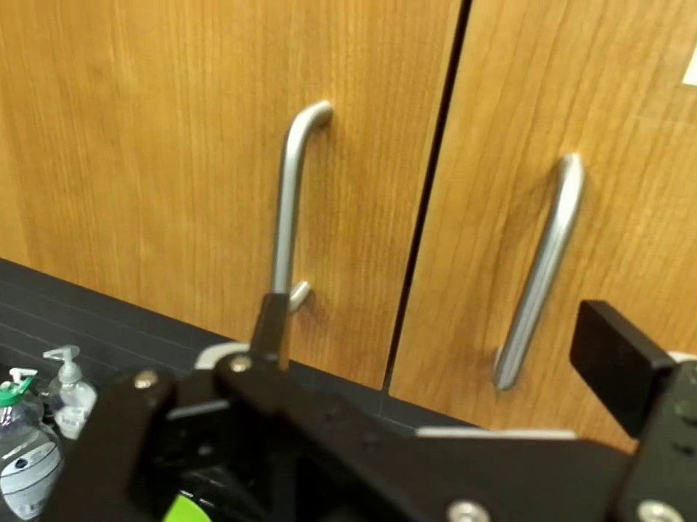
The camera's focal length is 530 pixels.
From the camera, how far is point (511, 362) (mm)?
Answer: 209 millimetres
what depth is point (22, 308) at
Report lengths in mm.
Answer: 845 millimetres
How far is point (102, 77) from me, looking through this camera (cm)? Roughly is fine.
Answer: 26 centimetres
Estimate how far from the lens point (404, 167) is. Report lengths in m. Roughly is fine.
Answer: 0.22 metres
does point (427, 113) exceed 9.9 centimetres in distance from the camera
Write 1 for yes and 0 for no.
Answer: 1
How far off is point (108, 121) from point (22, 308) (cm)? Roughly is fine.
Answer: 71 centimetres
